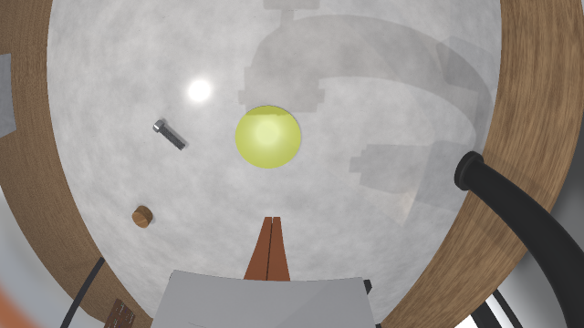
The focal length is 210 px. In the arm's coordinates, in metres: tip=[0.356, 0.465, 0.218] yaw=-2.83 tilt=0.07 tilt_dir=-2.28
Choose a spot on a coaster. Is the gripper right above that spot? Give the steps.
Coaster: at (267, 137)
Spot straight below the gripper: (274, 144)
Offset right in the picture ~ -0.009 m
Offset up in the picture ~ 0.011 m
Picture right, in the arm's axes = (cos(yaw), sin(yaw)) = (cos(-2.83), sin(-2.83)) = (-0.952, -0.307)
Picture up, in the arm's axes = (-sin(yaw), cos(yaw)) = (0.307, -0.952)
Move = offset right * picture right + offset up * picture up = -0.009 * (-0.952, -0.307) + 0.011 * (0.307, -0.952) = (0.012, -0.008) m
Goal = tip + move = (0.356, 0.465) + (0.012, -0.008) = (0.368, 0.457) m
Distance to move = sqrt(0.012**2 + (-0.008)**2) = 0.014 m
Lined up (within 0.02 m)? 0.014 < 0.02, so yes
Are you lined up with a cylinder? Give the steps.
Cylinder: at (142, 216)
Spot straight below the gripper: (274, 144)
Offset right in the picture ~ -0.251 m
Offset up in the picture ~ -0.123 m
Picture right, in the arm's axes = (cos(yaw), sin(yaw)) = (cos(-2.83), sin(-2.83)) = (-0.952, -0.307)
Picture up, in the arm's axes = (-sin(yaw), cos(yaw)) = (0.307, -0.952)
Move = offset right * picture right + offset up * picture up = -0.251 * (-0.952, -0.307) + (-0.123) * (0.307, -0.952) = (0.201, 0.194) m
Goal = tip + move = (0.356, 0.465) + (0.201, 0.194) = (0.557, 0.659) m
Distance to move = sqrt(0.201**2 + 0.194**2) = 0.279 m
Lined up (within 0.02 m)? 0.279 >= 0.02, so no
